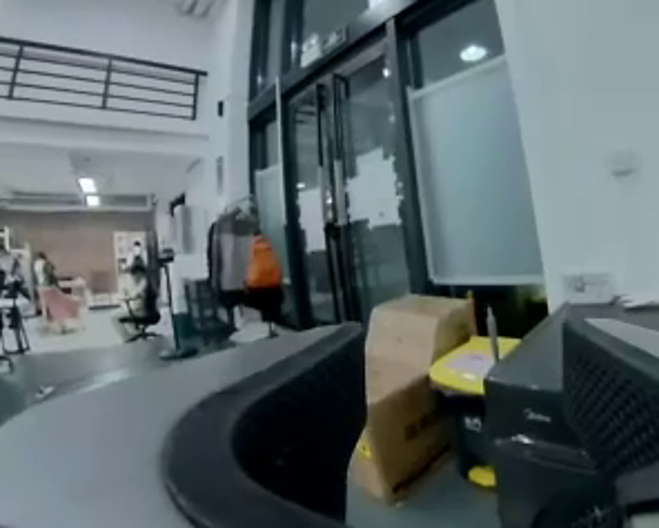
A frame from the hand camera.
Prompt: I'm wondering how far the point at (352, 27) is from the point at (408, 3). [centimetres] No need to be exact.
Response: 58 cm

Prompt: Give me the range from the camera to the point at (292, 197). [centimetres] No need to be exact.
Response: 327 cm

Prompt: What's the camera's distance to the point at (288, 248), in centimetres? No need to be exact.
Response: 332 cm

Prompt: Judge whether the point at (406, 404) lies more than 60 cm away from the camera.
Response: yes

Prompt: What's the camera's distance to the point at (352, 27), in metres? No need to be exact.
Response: 2.16 m

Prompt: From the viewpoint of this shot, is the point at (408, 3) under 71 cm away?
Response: no

